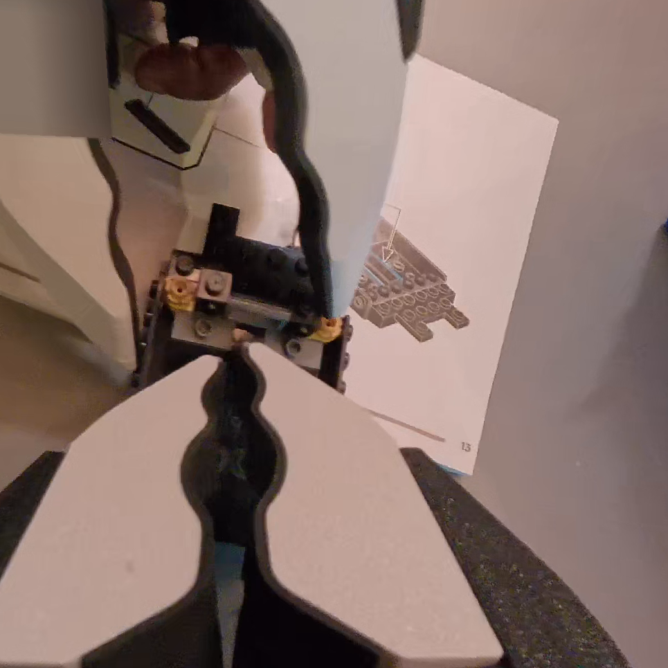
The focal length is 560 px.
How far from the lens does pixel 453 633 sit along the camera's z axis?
0.215 ft

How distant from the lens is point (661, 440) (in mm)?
197

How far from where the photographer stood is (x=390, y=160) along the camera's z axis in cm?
13.0

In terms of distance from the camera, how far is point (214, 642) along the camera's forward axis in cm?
12.9

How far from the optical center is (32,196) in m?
0.102

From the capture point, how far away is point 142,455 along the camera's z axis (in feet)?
0.291

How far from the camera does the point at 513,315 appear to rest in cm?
19.2

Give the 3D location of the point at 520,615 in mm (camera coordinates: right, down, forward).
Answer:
(22, 35, 69)

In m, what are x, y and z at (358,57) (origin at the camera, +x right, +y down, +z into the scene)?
(0.003, -0.052, 0.118)

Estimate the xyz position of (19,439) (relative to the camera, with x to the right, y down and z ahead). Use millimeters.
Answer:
(-80, 27, 128)

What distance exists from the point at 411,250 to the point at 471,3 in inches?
3.95

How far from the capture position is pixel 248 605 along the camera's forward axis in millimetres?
135

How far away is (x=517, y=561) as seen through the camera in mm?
77
